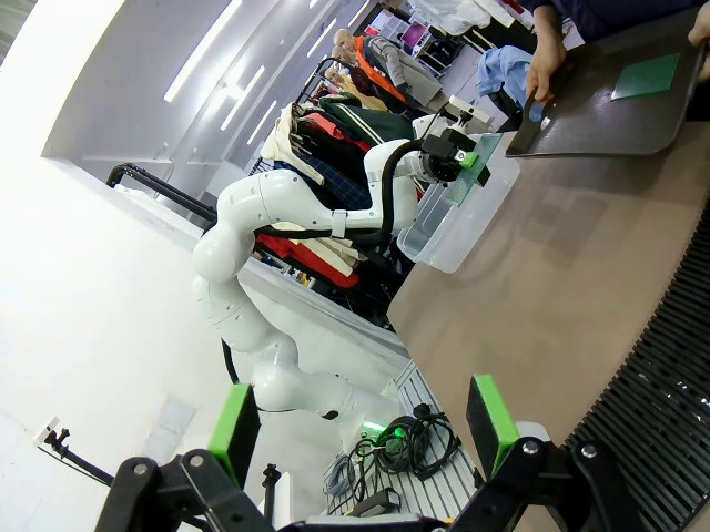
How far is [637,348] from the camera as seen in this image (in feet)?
1.153

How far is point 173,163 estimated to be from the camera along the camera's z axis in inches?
154.14

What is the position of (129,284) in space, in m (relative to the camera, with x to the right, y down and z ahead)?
(-1.162, 0.047, 1.833)

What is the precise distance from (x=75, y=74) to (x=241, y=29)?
2324mm

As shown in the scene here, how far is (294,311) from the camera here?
2.002 m

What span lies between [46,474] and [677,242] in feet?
10.219

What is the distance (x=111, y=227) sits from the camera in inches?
69.29

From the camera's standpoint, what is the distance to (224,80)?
3.887m

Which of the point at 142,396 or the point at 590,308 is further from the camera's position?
the point at 142,396

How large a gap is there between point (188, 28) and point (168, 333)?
2.154 meters

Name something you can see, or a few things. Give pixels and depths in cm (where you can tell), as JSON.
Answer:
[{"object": "rack", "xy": [666, 376], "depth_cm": 30.1}, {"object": "box", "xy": [455, 211]}]

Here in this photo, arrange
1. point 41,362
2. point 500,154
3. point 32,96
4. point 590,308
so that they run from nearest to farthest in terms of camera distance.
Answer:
point 590,308
point 500,154
point 32,96
point 41,362

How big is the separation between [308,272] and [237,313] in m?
1.420

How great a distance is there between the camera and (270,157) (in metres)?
2.019

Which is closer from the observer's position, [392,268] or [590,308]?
[590,308]

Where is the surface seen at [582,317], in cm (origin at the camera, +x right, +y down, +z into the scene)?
(29.9, 5.6, 46.8)

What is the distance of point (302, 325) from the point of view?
2.015 meters

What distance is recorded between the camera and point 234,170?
19.938 ft
